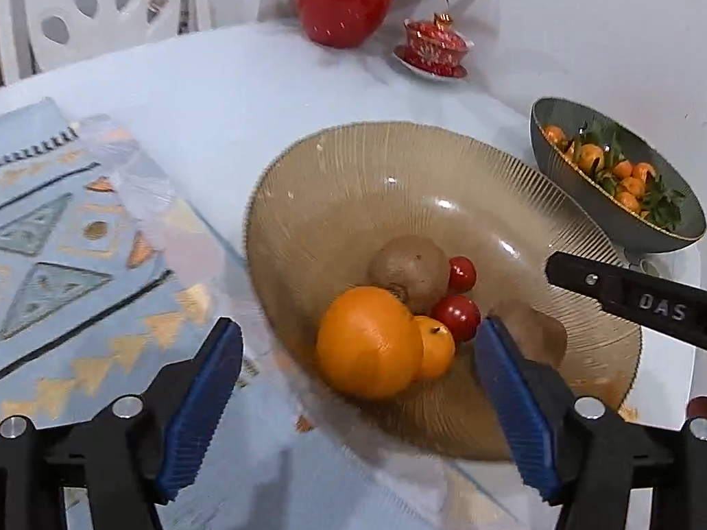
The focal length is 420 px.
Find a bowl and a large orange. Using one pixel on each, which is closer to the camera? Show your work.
Bowl: at (636, 234), depth: about 35.4 cm
Large orange: at (369, 336), depth: about 19.3 cm
Comparison: 19.3 < 35.4
Answer: large orange
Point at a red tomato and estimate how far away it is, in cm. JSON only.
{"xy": [457, 312], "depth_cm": 26.3}
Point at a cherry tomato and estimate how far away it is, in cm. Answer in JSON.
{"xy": [464, 275], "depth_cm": 30.1}
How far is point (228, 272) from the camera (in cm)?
27.0
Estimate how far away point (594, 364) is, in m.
0.241
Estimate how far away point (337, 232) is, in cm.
31.1
